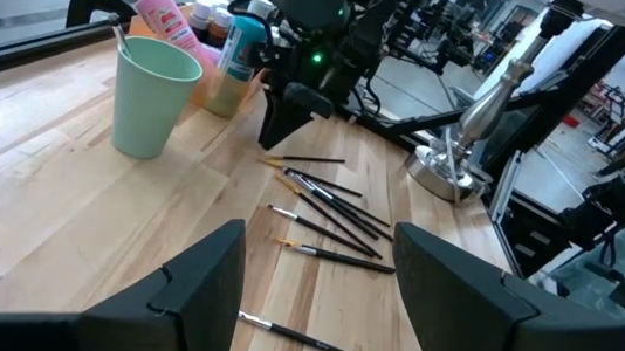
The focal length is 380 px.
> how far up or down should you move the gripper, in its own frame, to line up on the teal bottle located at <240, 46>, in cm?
Up: 5.0 cm.
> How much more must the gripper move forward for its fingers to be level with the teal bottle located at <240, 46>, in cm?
Around 42.7 cm.
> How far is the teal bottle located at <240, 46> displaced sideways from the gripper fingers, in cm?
Left: 7.1 cm.
